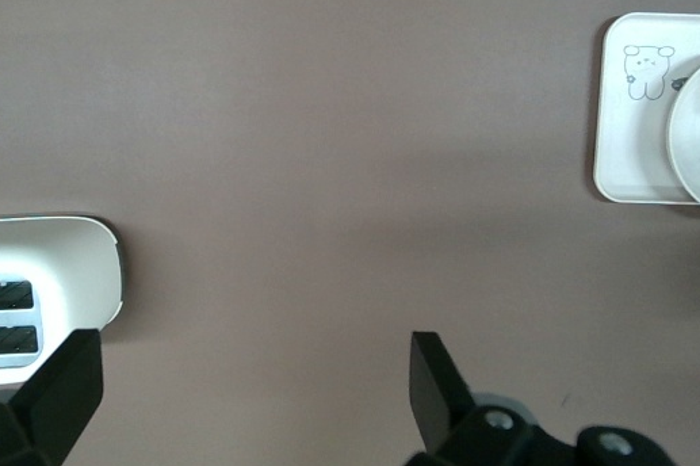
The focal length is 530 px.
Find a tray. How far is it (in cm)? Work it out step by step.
Location: (653, 50)
Opposite edges: (648, 202), (662, 13)
Apparent span = sqrt((662 - 648)^2 + (202 - 13)^2) = 190 px
Physical span: about 22.2 cm
Depth = focal length * physical span / apparent span = 530 * 22.2 / 190 = 61.9 cm
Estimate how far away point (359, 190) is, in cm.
62.5
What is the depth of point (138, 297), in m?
0.635
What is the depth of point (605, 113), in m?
0.615
